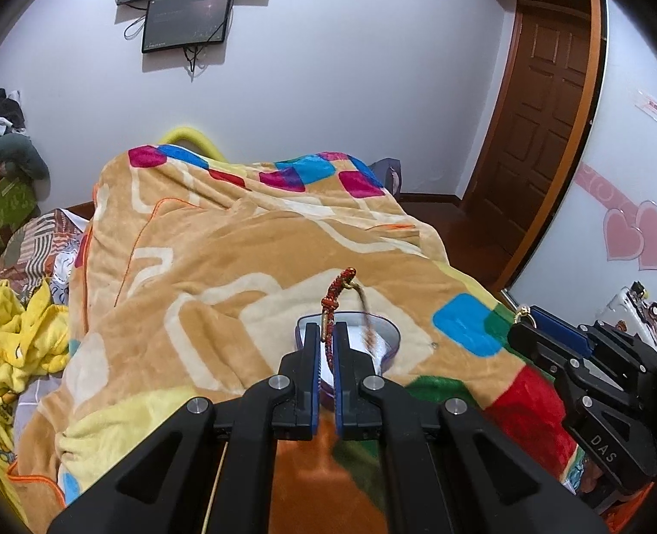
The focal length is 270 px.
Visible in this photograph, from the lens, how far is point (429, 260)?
41.9cm

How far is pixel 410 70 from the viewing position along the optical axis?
1.224m

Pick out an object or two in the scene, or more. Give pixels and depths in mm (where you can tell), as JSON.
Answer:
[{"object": "purple heart-shaped jewelry box", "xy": [390, 338], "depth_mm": 248}, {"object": "colourful plush blanket", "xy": [207, 262], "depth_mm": 310}, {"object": "wooden door", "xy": [547, 116]}]

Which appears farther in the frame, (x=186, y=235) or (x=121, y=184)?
(x=121, y=184)

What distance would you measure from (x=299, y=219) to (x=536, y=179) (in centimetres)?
181.7

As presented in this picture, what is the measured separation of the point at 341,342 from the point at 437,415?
0.049m

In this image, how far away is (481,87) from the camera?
4.626 feet

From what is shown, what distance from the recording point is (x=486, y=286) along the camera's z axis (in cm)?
135.8

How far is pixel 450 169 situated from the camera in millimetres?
1891

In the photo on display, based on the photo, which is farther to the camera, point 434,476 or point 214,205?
point 214,205

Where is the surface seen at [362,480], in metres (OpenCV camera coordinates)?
(0.026, 0.160, 0.149)

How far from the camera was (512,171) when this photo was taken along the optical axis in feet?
4.931

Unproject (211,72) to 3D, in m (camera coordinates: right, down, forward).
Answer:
(-0.559, -0.931, 0.918)

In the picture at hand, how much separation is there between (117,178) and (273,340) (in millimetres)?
539

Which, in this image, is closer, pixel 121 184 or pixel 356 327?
pixel 356 327

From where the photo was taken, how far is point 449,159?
1.821 metres

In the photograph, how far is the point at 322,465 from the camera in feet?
0.504

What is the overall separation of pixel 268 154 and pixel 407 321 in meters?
1.313
